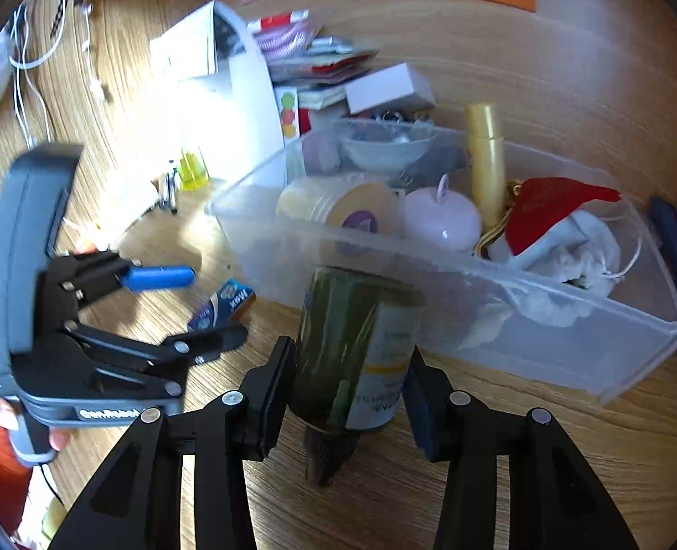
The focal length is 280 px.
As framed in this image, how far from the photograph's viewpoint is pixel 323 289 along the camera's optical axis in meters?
0.088

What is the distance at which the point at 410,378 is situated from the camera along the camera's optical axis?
0.302 feet

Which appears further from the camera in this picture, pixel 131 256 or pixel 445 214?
pixel 131 256

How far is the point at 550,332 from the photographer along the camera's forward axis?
9.5 cm

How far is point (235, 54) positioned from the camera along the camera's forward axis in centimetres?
19.9

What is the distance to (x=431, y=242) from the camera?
16.9 centimetres

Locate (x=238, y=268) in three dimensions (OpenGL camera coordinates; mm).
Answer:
(-79, 5, -214)

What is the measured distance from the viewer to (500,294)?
9.4 centimetres

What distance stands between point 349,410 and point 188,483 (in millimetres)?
107

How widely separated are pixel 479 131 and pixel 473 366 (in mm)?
144

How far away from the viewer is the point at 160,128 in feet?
1.055

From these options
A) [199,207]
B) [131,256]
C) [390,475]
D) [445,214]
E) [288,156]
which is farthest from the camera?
[199,207]

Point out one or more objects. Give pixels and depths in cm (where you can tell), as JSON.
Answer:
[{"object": "clear bin", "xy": [439, 264]}, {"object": "green bottle", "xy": [348, 346], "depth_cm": 8.3}]

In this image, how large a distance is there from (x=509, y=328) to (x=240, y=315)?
6.22 inches

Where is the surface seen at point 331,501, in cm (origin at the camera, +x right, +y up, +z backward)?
(-0.4, -10.4, -9.9)

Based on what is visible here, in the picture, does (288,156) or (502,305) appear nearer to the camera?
(502,305)

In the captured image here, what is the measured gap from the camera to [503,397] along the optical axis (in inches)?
4.82

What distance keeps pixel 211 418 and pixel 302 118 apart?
264 millimetres
